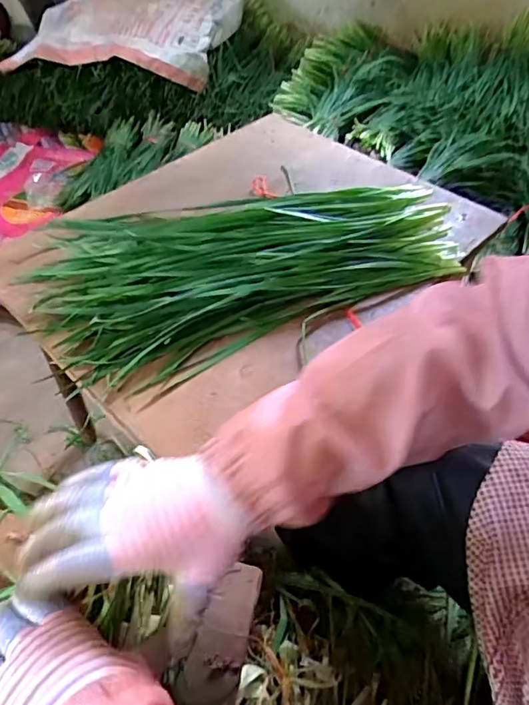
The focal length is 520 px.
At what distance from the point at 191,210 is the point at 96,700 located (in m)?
0.619

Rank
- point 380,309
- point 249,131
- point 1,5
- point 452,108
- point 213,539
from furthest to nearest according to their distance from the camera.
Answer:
point 1,5 > point 452,108 > point 249,131 > point 380,309 > point 213,539

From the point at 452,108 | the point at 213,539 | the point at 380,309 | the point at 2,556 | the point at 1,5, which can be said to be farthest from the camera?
the point at 1,5

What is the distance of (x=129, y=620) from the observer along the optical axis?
0.381 metres

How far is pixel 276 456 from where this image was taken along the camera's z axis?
332 mm

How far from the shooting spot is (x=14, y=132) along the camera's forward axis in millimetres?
1803

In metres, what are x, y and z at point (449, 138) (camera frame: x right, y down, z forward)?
(0.509, -0.588, 1.433)

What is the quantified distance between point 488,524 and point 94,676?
31.1 cm

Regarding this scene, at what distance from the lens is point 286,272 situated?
0.617m

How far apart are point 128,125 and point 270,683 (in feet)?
5.335

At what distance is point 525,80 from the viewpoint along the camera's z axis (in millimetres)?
1621

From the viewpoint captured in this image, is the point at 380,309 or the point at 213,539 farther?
the point at 380,309

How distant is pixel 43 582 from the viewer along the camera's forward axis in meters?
0.317

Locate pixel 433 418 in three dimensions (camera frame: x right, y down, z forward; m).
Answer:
(0.112, 0.044, 0.346)

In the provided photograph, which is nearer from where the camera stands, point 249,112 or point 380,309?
point 380,309

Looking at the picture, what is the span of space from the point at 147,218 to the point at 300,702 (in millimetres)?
614

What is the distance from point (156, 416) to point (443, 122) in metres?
1.529

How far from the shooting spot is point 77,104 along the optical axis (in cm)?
179.3

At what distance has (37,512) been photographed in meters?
0.362

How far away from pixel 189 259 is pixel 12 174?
1302mm

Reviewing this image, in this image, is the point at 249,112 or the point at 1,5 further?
the point at 1,5

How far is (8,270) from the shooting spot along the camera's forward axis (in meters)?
0.681

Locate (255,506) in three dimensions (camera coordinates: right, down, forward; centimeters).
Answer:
(-0.6, 9.9, 33.4)
